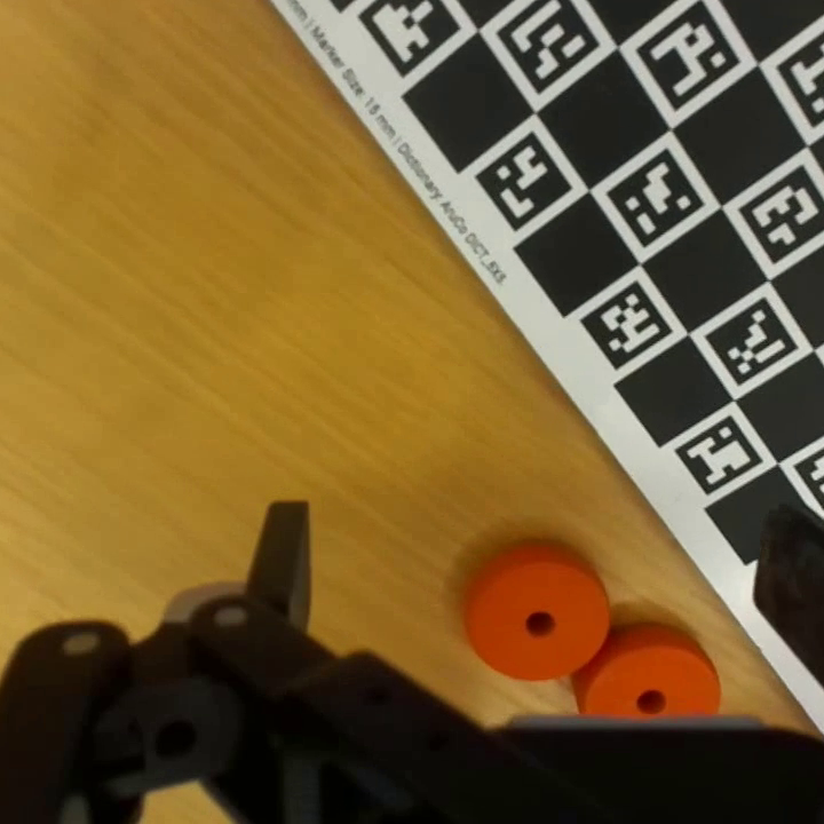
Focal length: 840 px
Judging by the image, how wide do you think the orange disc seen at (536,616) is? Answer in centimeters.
The orange disc seen at (536,616): about 3.6 centimeters.
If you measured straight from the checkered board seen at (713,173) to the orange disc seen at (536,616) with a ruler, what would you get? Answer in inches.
About 4.5 inches.
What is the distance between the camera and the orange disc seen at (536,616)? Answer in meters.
I'd estimate 0.219 meters.
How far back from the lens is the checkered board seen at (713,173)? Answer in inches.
It's 7.0 inches away.
